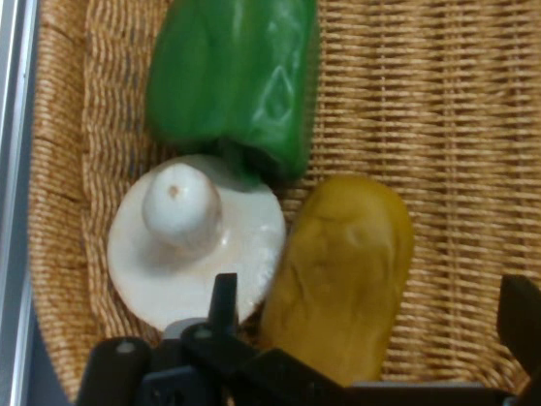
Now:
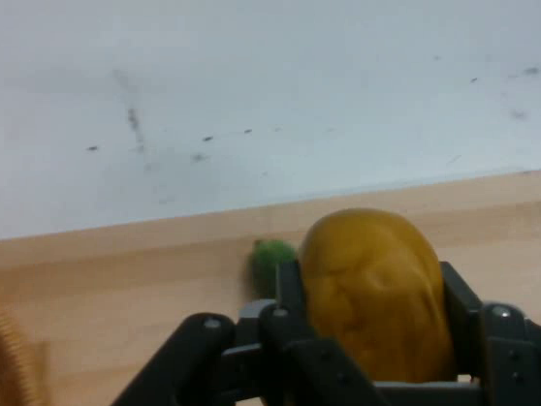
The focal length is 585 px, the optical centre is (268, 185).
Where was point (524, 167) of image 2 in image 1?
out of view
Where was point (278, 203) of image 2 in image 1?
out of view
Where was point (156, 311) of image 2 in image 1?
out of view
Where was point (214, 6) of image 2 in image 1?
out of view
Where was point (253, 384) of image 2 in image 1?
moved
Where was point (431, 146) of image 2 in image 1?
out of view
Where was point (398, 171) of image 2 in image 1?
out of view
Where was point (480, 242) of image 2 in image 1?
out of view
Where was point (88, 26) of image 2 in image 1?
out of view
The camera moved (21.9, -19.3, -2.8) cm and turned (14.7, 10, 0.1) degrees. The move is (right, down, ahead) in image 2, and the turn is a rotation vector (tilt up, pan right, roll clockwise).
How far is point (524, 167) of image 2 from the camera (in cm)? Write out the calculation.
Match in image 1: out of view, so can't triangulate
Depth: about 39.5 cm
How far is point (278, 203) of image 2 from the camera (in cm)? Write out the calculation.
Match in image 1: out of view, so can't triangulate
Depth: about 39.2 cm
